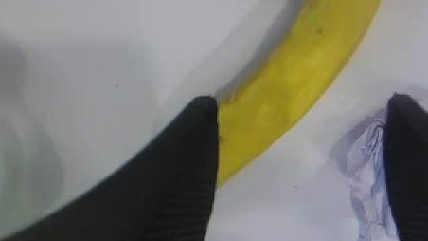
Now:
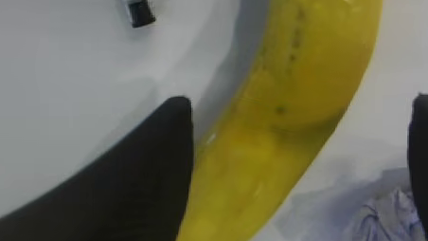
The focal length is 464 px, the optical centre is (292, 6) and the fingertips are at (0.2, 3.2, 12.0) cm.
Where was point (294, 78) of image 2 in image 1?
[329, 10]
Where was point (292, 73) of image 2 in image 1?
[328, 7]
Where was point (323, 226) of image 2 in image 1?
[345, 138]
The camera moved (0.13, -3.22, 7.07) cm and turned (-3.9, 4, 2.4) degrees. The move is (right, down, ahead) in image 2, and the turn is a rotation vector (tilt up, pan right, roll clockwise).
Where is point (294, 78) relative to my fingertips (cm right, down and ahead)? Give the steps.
In image 1: (329, 10)
Lens distortion: small
Corrected for the turn = (329, 10) rotated by (3.9, -4, -2.4) degrees = (296, -22)
Disparity in y = -22 - 78 = -100 px
Pixels from centre = -22 - 6 = -28 px
Depth = (focal length * move down - pixels from centre * move ahead) / disparity = (464 * (-3.22) - (-28) * 7.07) / (-100) = (-1494.08 - (-197.96)) / (-100) = -1296.12 / (-100) = 13.0 cm
Right of the camera = (x - centre x) * depth / focal length = (294 - 292) * 13.0 / 464 = 0.1 cm
Down from the camera = (y - centre y) * depth / focal length = (78 - 6) * 13.0 / 464 = 2.0 cm
Offset = (right, down, depth) - fingertips = (0.1, 2.0, 13.0) - (0.2, 3.2, 12.0) = (-0.1, -1.2, 1.0) cm
Would the fingertips close on that exact spot? maybe
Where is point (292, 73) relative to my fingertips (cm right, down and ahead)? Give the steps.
In image 1: (328, 7)
Lens distortion: small
Corrected for the turn = (328, 7) rotated by (3.9, -4, -2.4) degrees = (295, -25)
Disparity in y = -25 - 73 = -98 px
Pixels from centre = -25 - 6 = -31 px
Depth = (focal length * move down - pixels from centre * move ahead) / disparity = (464 * (-3.22) - (-31) * 7.07) / (-98) = (-1494.08 - (-219.17)) / (-98) = -1274.91 / (-98) = 13.0 cm
Right of the camera = (x - centre x) * depth / focal length = (292 - 292) * 13.0 / 464 = 0.0 cm
Down from the camera = (y - centre y) * depth / focal length = (73 - 6) * 13.0 / 464 = 1.9 cm
Offset = (right, down, depth) - fingertips = (0.0, 1.9, 13.0) - (0.2, 3.2, 12.0) = (-0.2, -1.3, 1.0) cm
Would the fingertips close on that exact spot? maybe
